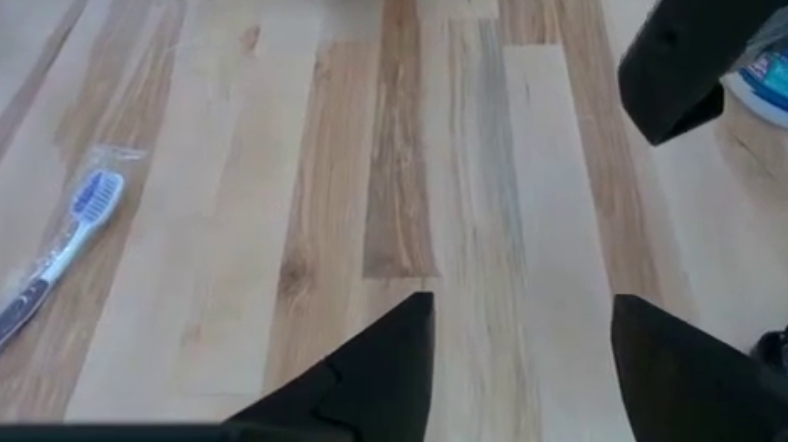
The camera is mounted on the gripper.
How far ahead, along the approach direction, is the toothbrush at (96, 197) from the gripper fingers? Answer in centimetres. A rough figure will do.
18cm

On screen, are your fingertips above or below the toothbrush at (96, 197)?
Below

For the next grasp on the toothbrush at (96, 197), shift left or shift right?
Left

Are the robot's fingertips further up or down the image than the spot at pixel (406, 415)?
Up

